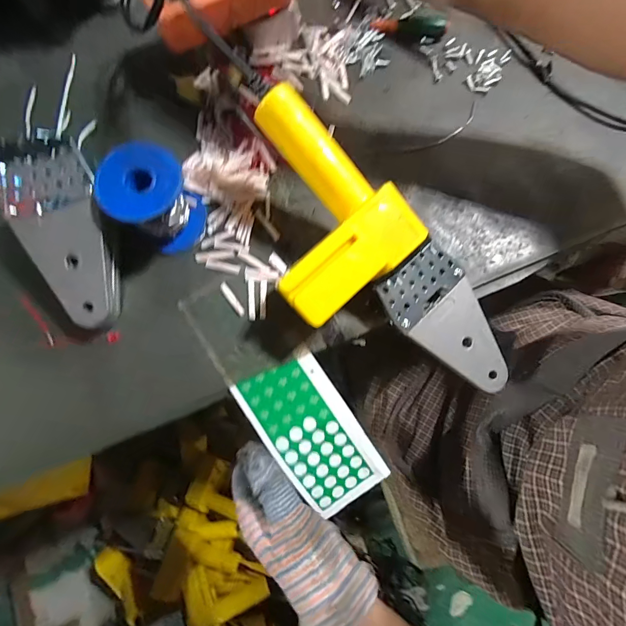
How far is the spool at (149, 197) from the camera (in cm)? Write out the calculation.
Edges: (101, 161), (205, 230)
Physical size ≈ 10.1 cm
Size in the image = √((205 - 101)² + (230 - 161)²) = 125 px
Focal length ≈ 350 px
Depth = focal length · physical size / size in the image = 350 · 10.1 / 125 = 28.3 cm
